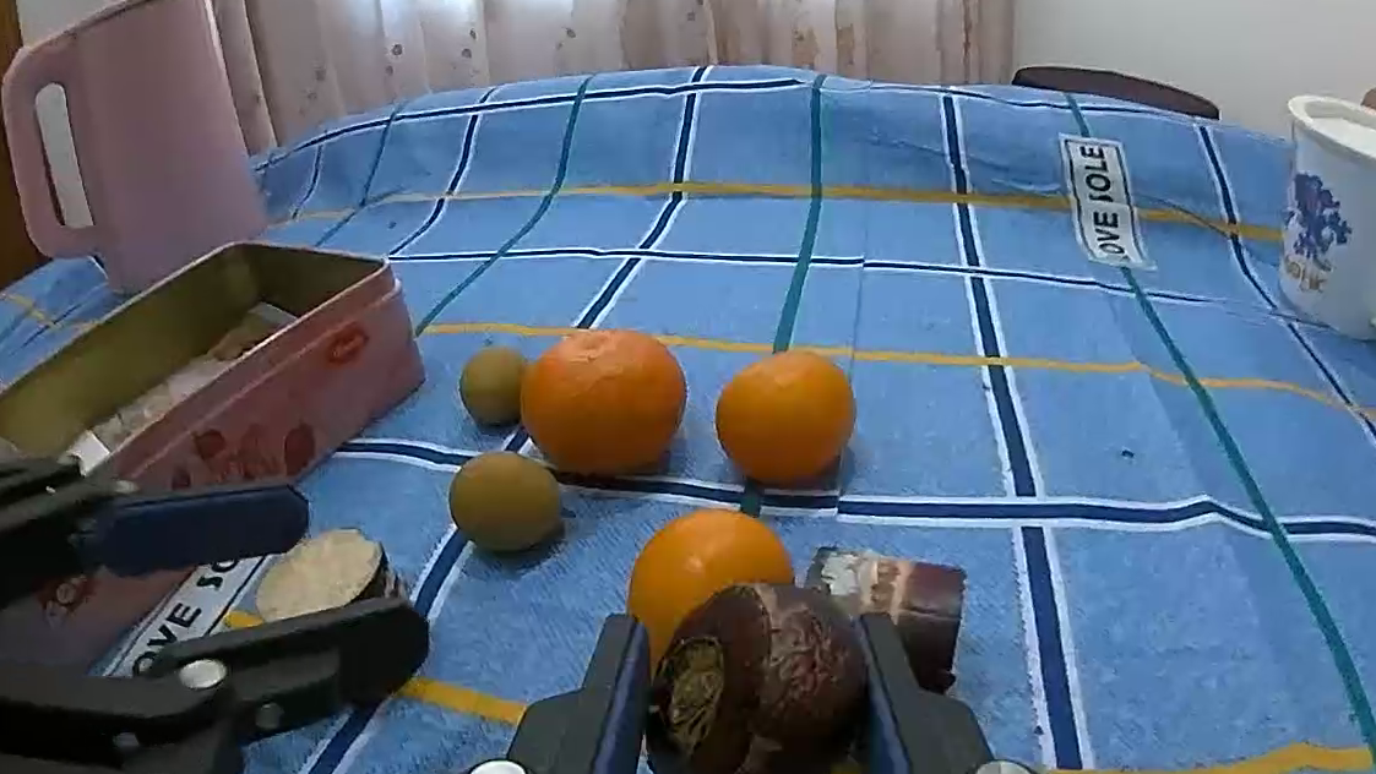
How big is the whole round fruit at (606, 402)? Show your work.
Real size ≈ 4.7 cm
Opposite edges: (521, 402), (684, 402)
Size in the image = 684 - 521 = 163 px
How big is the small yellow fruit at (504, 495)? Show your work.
Real size ≈ 2.6 cm
Opposite edges: (504, 451), (504, 551)
Size in the image = 551 - 451 = 100 px
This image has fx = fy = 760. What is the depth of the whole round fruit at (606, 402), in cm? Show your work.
Distance = focal length × real size / size in the image = 760 × 4.7 / 163 = 21.9 cm
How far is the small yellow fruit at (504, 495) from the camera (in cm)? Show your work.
Distance = focal length × real size / size in the image = 760 × 2.6 / 100 = 19.8 cm
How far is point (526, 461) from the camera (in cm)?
19.1
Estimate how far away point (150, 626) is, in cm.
16.7
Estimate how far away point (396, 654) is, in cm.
12.5
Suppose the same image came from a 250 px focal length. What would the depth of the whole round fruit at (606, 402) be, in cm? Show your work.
Distance = focal length × real size / size in the image = 250 × 4.7 / 163 = 7.2 cm
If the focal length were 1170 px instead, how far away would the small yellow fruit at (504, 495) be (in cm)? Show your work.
Distance = focal length × real size / size in the image = 1170 × 2.6 / 100 = 30.4 cm
